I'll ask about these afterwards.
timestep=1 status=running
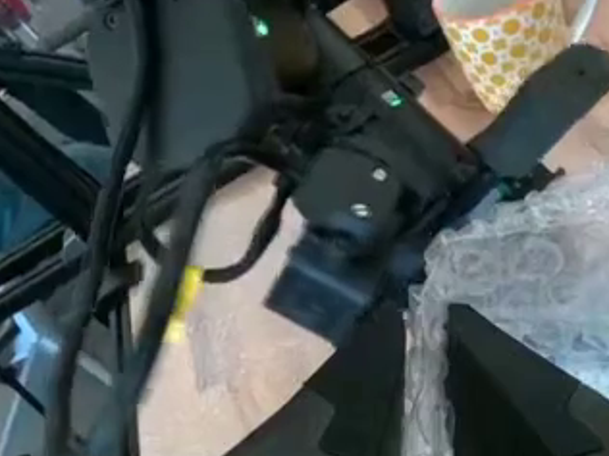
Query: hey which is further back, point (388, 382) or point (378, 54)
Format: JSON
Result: {"estimate": "point (378, 54)"}
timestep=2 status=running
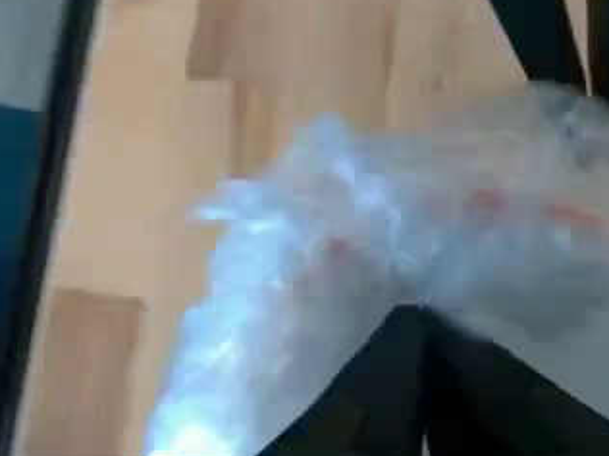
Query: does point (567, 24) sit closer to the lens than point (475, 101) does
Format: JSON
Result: {"estimate": true}
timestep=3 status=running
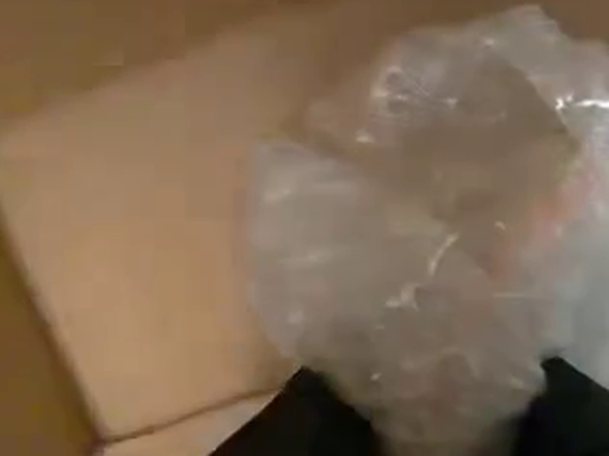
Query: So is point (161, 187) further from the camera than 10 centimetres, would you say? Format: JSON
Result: {"estimate": true}
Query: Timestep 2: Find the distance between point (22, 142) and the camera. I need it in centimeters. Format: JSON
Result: {"estimate_cm": 49.3}
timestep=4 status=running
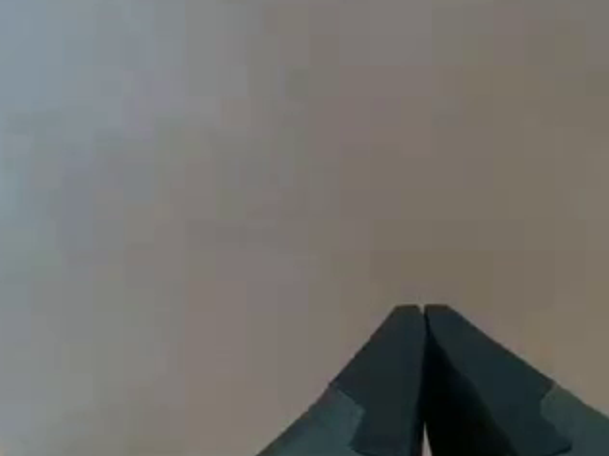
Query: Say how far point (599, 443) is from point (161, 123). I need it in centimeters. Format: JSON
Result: {"estimate_cm": 12.4}
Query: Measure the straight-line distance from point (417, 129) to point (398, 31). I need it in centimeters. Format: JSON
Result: {"estimate_cm": 2.5}
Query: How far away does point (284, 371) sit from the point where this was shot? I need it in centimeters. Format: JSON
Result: {"estimate_cm": 18.4}
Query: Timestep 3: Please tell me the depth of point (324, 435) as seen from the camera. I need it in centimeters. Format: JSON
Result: {"estimate_cm": 6.1}
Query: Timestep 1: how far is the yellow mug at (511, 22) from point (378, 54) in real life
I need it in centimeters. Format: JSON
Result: {"estimate_cm": 21.9}
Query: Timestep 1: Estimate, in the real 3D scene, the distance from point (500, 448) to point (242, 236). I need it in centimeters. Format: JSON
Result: {"estimate_cm": 49.1}
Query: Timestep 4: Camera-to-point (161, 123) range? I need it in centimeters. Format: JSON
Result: {"estimate_cm": 15.5}
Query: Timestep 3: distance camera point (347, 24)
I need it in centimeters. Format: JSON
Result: {"estimate_cm": 21.7}
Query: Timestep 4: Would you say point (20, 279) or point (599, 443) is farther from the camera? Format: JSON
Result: {"estimate": "point (20, 279)"}
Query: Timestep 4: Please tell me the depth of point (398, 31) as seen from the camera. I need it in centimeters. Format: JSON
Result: {"estimate_cm": 15.0}
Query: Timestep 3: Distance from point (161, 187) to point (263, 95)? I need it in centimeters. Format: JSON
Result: {"estimate_cm": 5.1}
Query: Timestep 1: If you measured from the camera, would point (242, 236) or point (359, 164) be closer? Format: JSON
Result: {"estimate": "point (359, 164)"}
